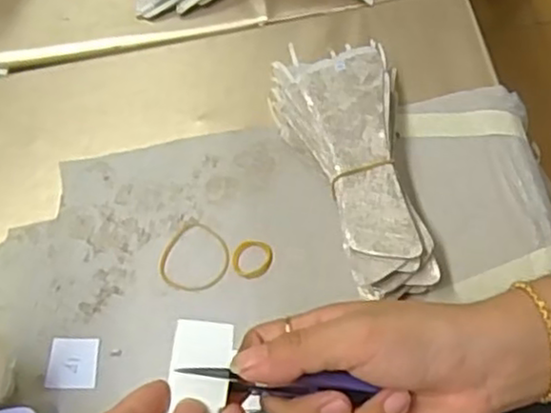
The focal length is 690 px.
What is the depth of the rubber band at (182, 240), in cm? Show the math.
Endpoints: (194, 219), (193, 293)
Actual size: about 4.9 cm
Size in the image = sqrt((194 - 193)^2 + (293 - 219)^2) = 74 px
Depth = focal length * actual size / size in the image = 690 * 4.9 / 74 = 45.7 cm
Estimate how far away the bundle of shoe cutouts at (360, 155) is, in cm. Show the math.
Endpoints: (323, 57), (382, 299)
Actual size: about 17.0 cm
Size in the image = sqrt((382 - 323)^2 + (299 - 57)^2) = 249 px
Depth = focal length * actual size / size in the image = 690 * 17.0 / 249 = 47.1 cm
